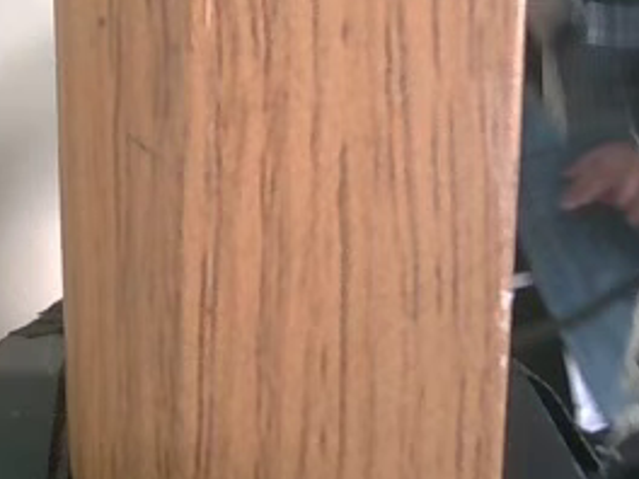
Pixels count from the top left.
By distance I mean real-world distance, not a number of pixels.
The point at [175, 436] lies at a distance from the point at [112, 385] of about 5 millimeters.
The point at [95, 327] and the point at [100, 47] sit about 18 millimeters from each other.
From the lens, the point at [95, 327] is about 61 millimeters away.
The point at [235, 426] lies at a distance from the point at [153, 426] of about 5 millimeters.
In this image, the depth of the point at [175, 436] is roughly 60 millimeters.
